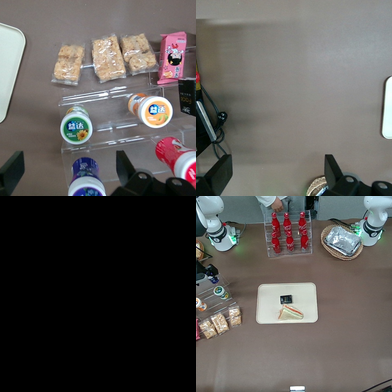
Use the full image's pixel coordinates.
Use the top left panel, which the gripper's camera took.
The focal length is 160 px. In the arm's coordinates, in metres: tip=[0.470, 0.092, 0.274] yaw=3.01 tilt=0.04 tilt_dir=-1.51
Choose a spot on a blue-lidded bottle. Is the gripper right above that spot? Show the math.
Blue-lidded bottle: at (85, 180)
Spot straight below the gripper: (76, 123)
Error right in the image ≈ 0.013 m
Error up in the image ≈ -0.069 m
Image right, in the arm's axes = (cos(yaw), sin(yaw)) = (cos(3.01), sin(3.01)) = (-0.991, 0.131)
Image up, in the arm's axes = (-sin(yaw), cos(yaw)) = (-0.131, -0.991)
Move = error right * image right + error up * image up = 0.013 * (-0.991, 0.131) + (-0.069) * (-0.131, -0.991) = (-0.004, 0.070) m
Target = tip + move = (0.470, 0.092) + (-0.004, 0.070) = (0.466, 0.162) m
Distance to move = sqrt((-0.004)^2 + 0.070^2) = 0.070 m
Lined up (within 0.02 m)? 0.070 >= 0.02, so no
